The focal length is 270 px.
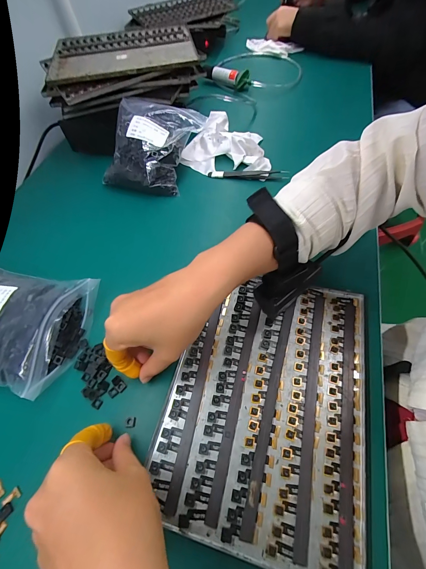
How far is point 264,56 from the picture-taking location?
2.209 ft

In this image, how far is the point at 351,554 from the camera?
19.9cm

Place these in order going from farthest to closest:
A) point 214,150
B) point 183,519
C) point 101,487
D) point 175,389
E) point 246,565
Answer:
point 214,150, point 175,389, point 183,519, point 246,565, point 101,487

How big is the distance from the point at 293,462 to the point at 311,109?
2.428ft

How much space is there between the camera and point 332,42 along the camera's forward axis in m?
0.590

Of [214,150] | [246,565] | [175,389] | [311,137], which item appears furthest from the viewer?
[311,137]

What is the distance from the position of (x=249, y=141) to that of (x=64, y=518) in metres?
0.486

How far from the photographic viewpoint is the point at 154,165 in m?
0.401

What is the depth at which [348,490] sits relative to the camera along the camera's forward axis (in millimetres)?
218

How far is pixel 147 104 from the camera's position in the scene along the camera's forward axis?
1.447ft

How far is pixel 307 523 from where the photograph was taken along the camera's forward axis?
8.30 inches

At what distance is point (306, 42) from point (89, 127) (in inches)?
22.37

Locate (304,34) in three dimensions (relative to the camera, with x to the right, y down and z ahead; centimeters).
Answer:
(21.8, -59.8, 64.1)

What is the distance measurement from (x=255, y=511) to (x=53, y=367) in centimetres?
23.8

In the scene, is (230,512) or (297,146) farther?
(297,146)

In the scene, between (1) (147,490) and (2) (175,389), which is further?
(2) (175,389)

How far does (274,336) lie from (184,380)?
106mm

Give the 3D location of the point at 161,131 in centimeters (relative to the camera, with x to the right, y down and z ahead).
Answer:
(-8.1, -24.1, 42.1)

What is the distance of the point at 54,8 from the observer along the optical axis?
1.823ft

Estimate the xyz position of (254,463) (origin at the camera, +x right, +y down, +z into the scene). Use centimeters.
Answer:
(3.6, 15.6, 23.4)

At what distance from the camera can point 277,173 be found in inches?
16.48

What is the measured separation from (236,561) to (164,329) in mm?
179

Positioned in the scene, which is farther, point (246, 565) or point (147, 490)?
point (246, 565)
